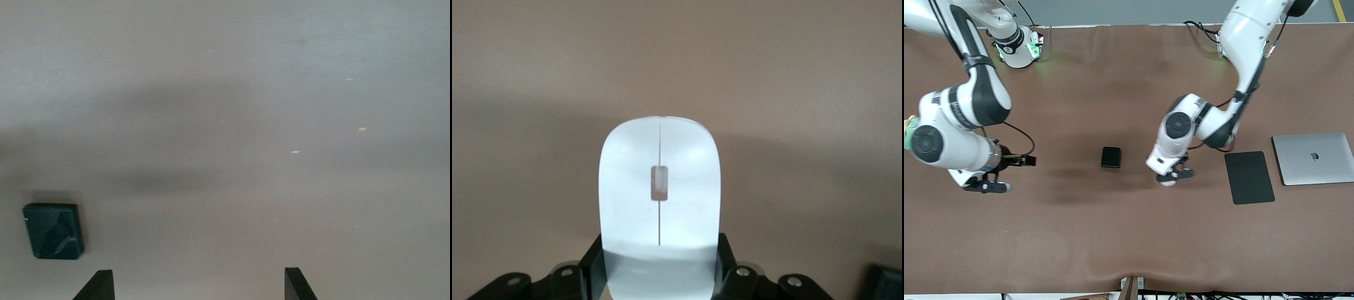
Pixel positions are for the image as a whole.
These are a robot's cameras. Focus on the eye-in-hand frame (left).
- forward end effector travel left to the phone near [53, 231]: 23.6 cm
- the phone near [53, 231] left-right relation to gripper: left
